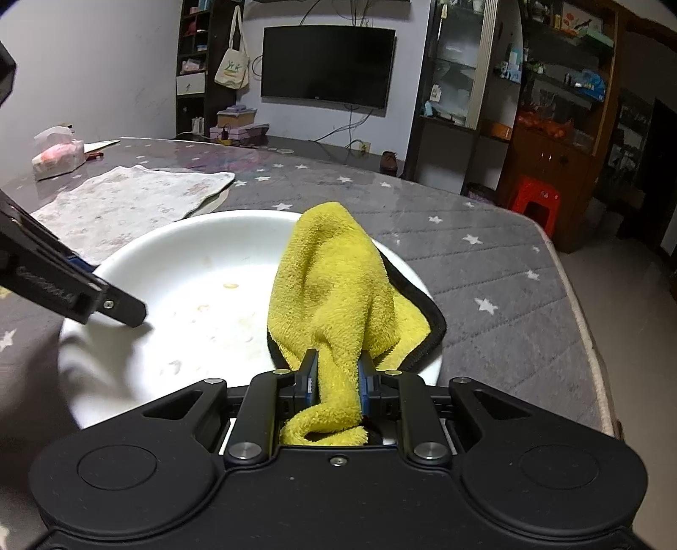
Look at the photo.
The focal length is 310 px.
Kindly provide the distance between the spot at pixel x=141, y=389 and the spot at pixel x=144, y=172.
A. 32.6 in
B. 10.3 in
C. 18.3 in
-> C
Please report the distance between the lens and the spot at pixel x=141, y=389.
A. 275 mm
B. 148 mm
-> B
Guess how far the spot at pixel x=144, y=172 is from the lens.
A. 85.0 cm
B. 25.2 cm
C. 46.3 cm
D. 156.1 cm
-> C
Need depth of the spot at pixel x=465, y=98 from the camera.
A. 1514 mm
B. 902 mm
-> A
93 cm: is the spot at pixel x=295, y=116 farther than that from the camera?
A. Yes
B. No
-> A
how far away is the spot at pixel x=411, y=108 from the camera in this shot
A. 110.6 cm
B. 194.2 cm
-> B
